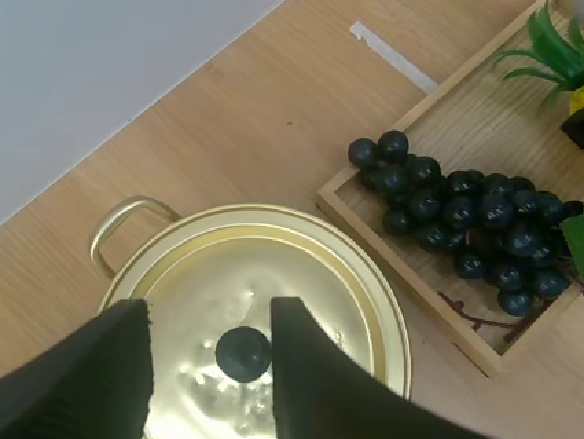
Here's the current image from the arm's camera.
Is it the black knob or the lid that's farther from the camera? the lid
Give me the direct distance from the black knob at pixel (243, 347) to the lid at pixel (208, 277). roughly 2.2 in
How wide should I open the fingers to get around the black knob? roughly 1.0 in
